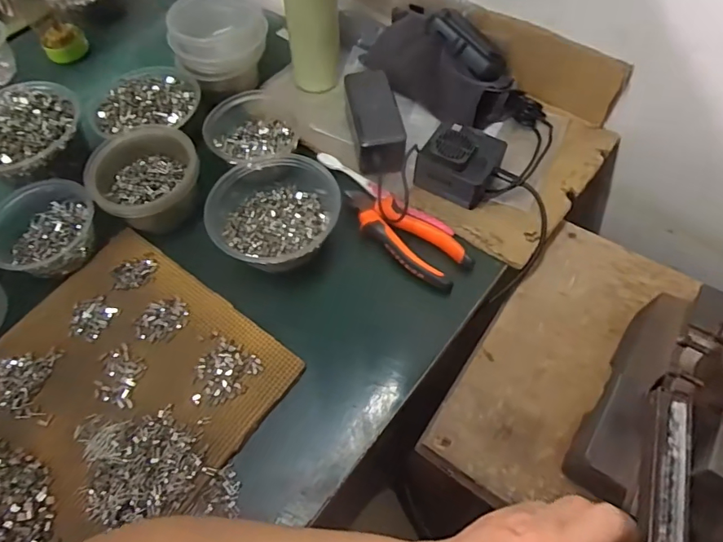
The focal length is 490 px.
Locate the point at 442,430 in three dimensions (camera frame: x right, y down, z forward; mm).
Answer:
(71, 143, 456)

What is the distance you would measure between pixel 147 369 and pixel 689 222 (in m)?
0.647

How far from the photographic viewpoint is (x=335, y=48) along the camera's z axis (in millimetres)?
625

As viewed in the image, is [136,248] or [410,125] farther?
[410,125]

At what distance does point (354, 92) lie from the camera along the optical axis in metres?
0.587

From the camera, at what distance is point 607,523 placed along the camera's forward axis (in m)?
0.307

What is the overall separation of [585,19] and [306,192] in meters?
0.356

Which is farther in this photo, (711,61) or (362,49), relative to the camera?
(362,49)

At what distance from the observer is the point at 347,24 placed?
642mm

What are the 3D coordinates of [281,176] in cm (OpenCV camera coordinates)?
(-9.4, -11.1, 56.2)

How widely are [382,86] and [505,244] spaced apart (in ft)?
0.766

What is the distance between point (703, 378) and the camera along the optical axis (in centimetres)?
35.8

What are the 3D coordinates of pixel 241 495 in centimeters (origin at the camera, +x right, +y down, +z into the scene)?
(-10.0, 18.6, 41.0)

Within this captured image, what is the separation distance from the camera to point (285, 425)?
1.469 ft

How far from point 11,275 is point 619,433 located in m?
0.562

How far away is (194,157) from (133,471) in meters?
0.305

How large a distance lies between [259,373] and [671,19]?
20.54 inches

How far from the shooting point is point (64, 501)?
398mm

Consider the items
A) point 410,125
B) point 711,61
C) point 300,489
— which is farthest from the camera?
point 410,125

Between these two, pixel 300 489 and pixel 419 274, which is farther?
pixel 419 274

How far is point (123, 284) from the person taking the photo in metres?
0.498

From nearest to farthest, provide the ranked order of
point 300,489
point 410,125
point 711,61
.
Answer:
point 300,489 → point 711,61 → point 410,125

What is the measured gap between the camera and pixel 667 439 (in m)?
0.351
